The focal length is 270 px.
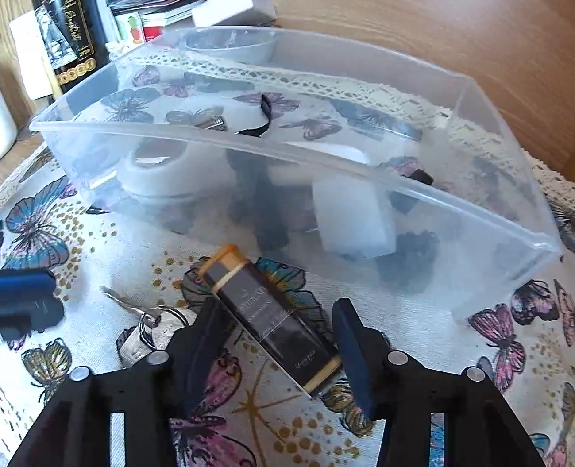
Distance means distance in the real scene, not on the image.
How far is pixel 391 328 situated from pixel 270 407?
67mm

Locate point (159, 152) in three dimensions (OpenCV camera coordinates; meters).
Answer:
(-0.046, -0.030, 0.089)

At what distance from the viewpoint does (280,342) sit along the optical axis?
0.333ft

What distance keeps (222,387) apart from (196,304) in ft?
0.13

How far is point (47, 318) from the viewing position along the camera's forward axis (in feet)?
0.29

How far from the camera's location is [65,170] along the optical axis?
123 mm

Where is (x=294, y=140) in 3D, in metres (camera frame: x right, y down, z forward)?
(0.005, -0.068, 0.194)

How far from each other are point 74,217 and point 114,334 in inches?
3.58

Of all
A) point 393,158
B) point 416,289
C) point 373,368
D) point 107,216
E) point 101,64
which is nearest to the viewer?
point 373,368

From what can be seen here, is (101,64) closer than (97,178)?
No

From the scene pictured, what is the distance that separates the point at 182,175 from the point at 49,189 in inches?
6.40

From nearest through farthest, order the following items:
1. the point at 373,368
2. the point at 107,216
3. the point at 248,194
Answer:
the point at 373,368 → the point at 248,194 → the point at 107,216

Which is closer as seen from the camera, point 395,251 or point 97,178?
point 395,251

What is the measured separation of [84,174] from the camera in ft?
0.39

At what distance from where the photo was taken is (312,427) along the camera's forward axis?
0.09m

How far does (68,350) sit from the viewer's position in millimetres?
97

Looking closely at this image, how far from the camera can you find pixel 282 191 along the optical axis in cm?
9.0

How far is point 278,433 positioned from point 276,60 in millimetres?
276

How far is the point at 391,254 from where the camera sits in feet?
0.34

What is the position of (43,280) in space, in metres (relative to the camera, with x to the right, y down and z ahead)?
(-0.123, 0.023, 0.095)

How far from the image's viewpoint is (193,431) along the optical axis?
87 millimetres

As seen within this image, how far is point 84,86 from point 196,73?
0.14 meters

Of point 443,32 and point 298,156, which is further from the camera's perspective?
point 443,32
